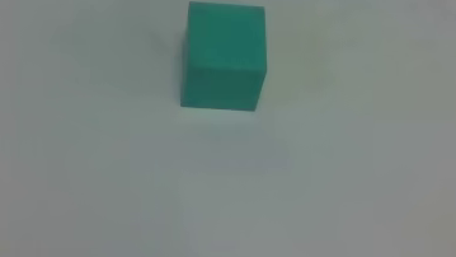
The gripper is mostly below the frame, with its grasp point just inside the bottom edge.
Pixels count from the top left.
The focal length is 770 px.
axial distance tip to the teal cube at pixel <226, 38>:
25 centimeters
